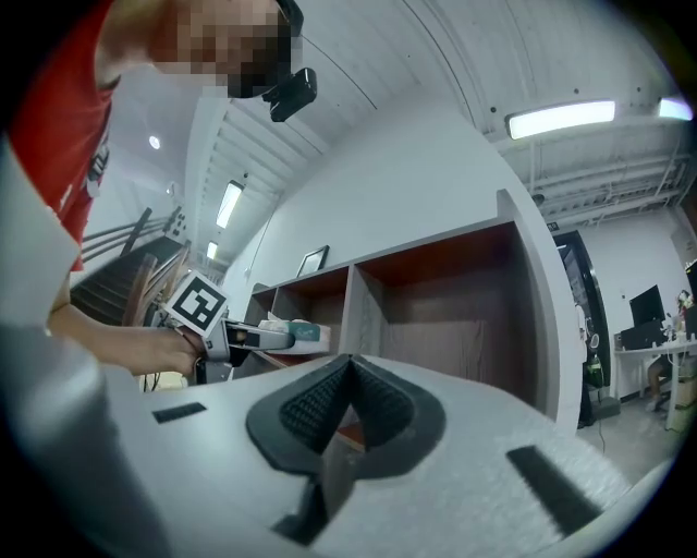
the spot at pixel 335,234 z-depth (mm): 642
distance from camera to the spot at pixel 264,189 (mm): 2024
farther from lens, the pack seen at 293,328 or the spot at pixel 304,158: spot at pixel 304,158
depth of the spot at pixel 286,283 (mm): 463
